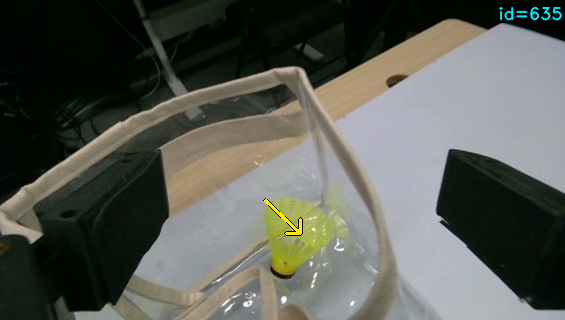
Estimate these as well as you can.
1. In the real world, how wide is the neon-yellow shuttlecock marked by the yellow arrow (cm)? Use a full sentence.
A grasp on the neon-yellow shuttlecock marked by the yellow arrow requires a jaw opening of about 6.0 centimetres.
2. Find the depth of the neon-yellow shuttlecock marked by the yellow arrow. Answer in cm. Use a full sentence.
From the lens, the neon-yellow shuttlecock marked by the yellow arrow is about 25.9 centimetres away.
